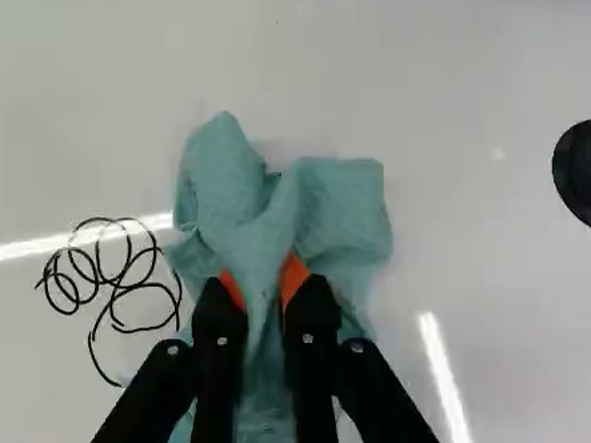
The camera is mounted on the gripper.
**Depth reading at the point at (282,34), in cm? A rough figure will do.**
25 centimetres

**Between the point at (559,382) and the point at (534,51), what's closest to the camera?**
The point at (559,382)

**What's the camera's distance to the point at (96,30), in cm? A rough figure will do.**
24 centimetres

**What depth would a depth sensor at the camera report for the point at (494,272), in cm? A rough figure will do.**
24 centimetres

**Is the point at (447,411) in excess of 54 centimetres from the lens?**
No

